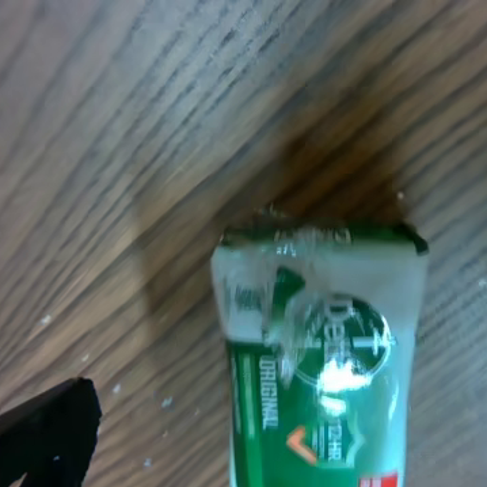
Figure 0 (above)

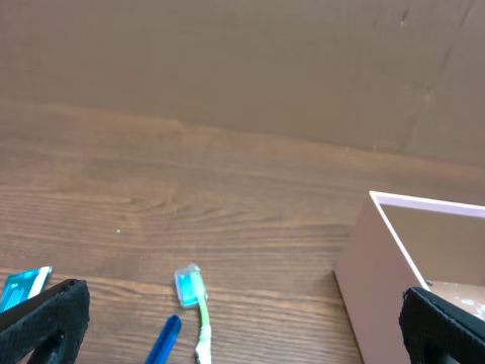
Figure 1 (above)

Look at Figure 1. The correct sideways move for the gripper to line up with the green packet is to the left.
